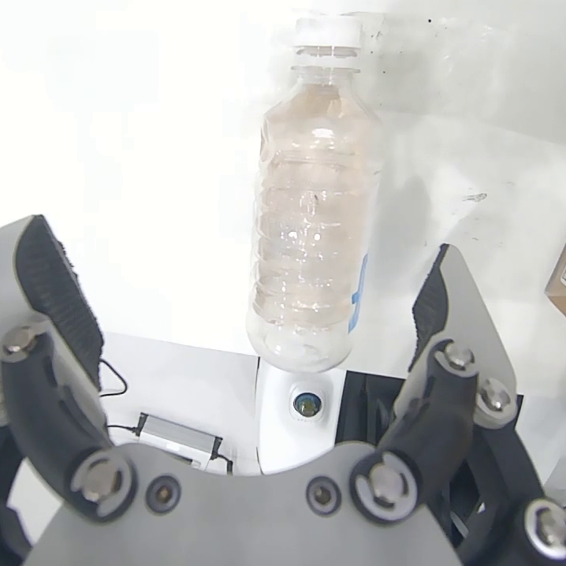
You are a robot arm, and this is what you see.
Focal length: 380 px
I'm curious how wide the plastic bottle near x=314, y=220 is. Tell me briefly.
Somewhere near 61 mm.

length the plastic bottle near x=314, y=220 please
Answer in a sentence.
I'd say 177 mm.

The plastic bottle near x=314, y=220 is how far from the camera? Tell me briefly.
Looks like 181 mm.

